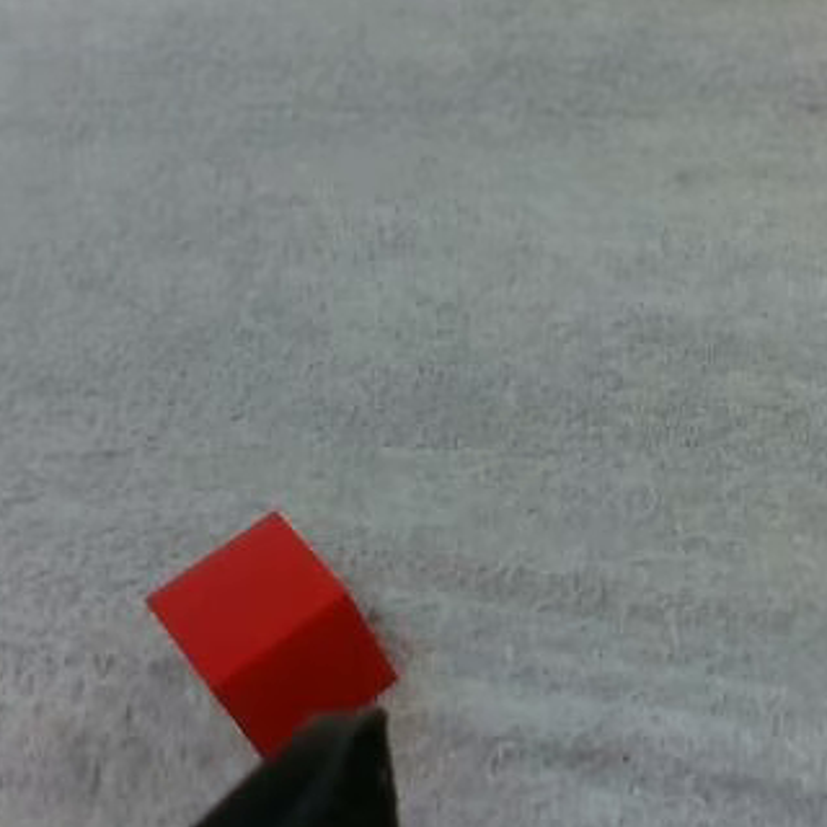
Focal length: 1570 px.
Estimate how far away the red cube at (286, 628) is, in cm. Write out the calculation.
Real span: about 3.8 cm
Endpoints: (209, 686), (344, 586)
Span in the image = sqrt((344 - 209)^2 + (686 - 586)^2) = 168 px
Distance = focal length * real span / span in the image = 1570 * 3.8 / 168 = 35.5 cm
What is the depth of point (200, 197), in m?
0.57
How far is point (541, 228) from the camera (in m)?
0.53
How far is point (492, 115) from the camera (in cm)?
57.8
